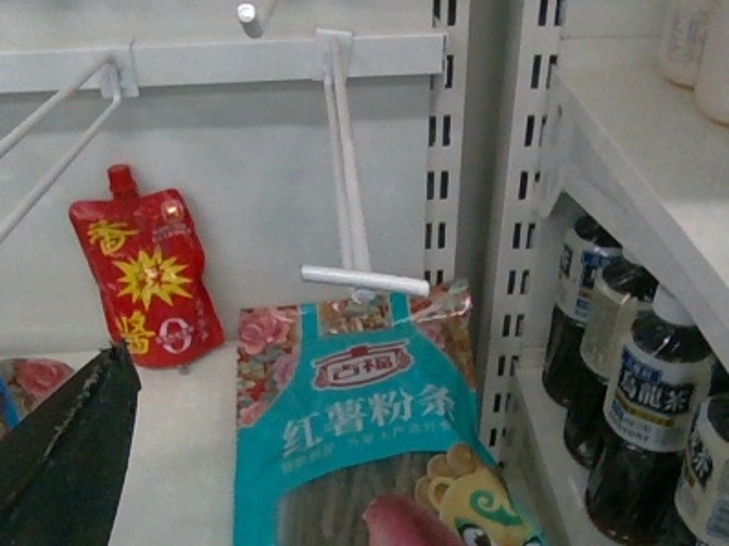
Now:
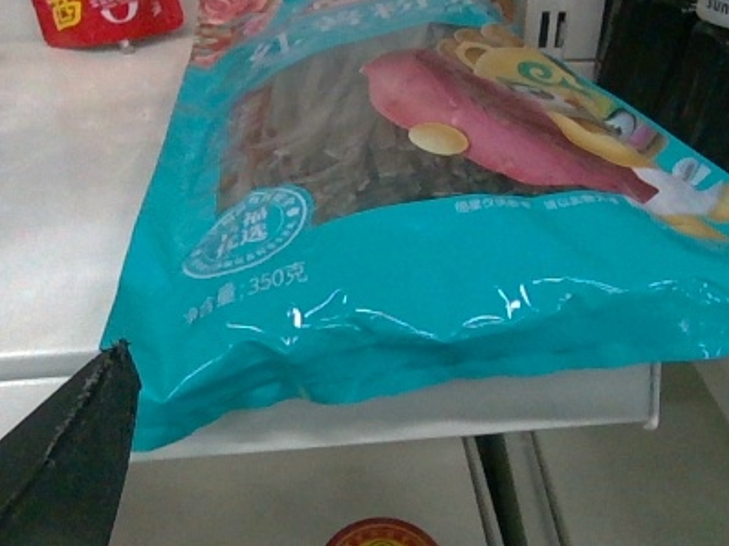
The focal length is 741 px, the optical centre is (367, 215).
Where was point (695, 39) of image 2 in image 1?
[602, 426]
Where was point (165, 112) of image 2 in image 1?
[220, 470]
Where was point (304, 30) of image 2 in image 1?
[322, 421]
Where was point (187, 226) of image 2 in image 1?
out of view
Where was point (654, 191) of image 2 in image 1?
out of view
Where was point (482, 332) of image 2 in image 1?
out of view
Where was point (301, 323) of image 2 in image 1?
out of view
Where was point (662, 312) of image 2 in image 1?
out of view
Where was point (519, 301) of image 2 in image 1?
out of view
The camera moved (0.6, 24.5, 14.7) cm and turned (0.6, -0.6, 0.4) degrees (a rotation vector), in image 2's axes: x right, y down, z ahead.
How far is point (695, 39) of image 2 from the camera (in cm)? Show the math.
Match in image 1: (602, 426)
Lens distortion: small
Corrected for the turn = (602, 426) rotated by (-0.6, 0.6, -0.4) degrees = (613, 433)
Parallax in y = 433 − 39 = 394 px
Pixels from centre = 433 − 215 = 218 px
Depth = (focal length × move down − pixels from centre × move ahead) / parallax = (741 × 24.5 − 218 × 14.7) / 394 = (18154.5 − 3204.6) / 394 = 14949.9 / 394 = 37.9 cm
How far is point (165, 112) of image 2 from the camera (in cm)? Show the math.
Match in image 1: (220, 470)
Lens distortion: small
Corrected for the turn = (220, 470) rotated by (-0.6, 0.6, -0.4) degrees = (229, 479)
Parallax in y = 479 − 112 = 367 px
Pixels from centre = 479 − 215 = 264 px
Depth = (focal length × move down − pixels from centre × move ahead) / parallax = (741 × 24.5 − 264 × 14.7) / 367 = (18154.5 − 3880.8) / 367 = 14273.7 / 367 = 38.9 cm
